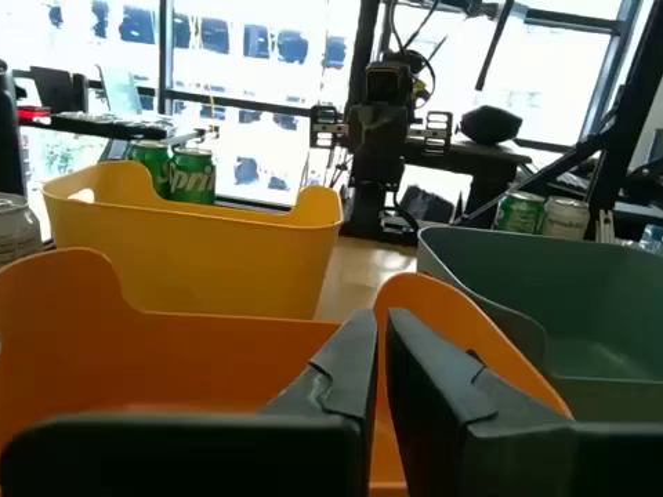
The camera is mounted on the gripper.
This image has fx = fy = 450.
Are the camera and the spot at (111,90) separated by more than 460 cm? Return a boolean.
False
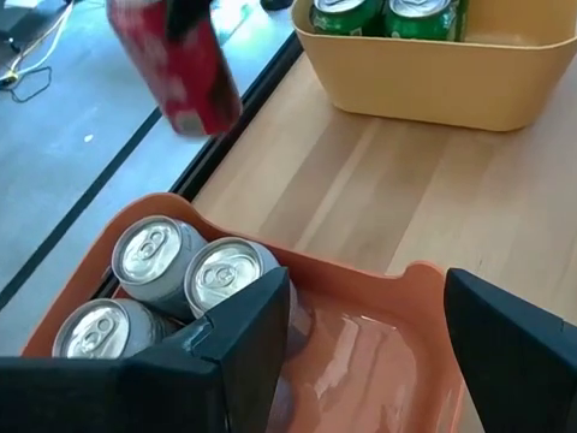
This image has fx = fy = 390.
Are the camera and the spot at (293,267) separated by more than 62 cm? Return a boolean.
False
